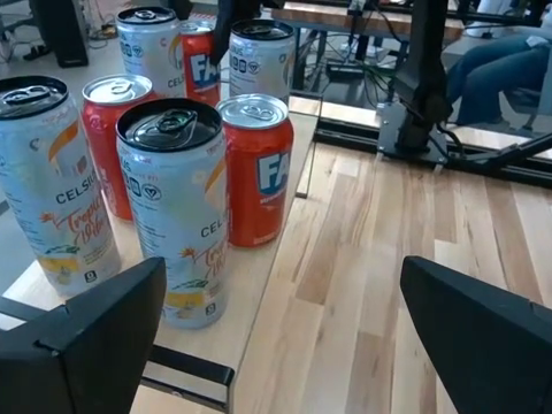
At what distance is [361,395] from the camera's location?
0.39m

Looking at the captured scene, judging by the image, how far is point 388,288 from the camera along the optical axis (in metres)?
0.50

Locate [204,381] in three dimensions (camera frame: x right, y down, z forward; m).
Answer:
(-0.048, 0.115, 0.242)

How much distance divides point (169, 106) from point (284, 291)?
0.33 meters

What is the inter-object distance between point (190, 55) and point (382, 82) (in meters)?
2.68

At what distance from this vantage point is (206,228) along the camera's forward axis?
0.21 metres

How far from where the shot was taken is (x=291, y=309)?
46.2 cm

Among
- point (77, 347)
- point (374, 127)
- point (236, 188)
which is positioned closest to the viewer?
point (77, 347)

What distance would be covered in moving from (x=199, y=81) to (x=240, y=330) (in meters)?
0.28

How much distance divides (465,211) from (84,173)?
1.934 ft

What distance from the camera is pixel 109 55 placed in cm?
341.9

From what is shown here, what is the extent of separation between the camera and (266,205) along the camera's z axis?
301 millimetres

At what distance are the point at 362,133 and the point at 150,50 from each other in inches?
21.12

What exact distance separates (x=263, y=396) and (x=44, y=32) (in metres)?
3.67

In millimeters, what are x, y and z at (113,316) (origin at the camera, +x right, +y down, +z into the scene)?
(-33, 22, 73)

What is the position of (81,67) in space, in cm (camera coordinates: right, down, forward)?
(-171.6, -123.1, 316.6)

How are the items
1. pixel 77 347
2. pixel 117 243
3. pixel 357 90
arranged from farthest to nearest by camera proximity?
pixel 357 90 → pixel 117 243 → pixel 77 347

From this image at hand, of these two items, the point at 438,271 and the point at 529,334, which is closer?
the point at 529,334

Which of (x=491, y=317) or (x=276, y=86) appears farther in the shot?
(x=276, y=86)

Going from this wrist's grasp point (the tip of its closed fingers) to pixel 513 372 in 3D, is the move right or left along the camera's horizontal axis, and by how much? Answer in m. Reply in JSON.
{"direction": "right", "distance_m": 0.040}

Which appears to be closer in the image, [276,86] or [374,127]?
[276,86]

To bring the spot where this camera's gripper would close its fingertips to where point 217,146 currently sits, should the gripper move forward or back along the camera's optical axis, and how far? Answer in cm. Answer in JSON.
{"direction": "forward", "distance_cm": 7.9}

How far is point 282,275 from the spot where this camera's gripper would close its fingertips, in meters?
0.40

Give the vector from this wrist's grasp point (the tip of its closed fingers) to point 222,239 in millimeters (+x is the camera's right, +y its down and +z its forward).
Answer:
(-37, 0, 121)

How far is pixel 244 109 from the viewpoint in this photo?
0.27 m

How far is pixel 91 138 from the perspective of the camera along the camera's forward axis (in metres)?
0.28

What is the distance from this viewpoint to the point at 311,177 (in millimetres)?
674
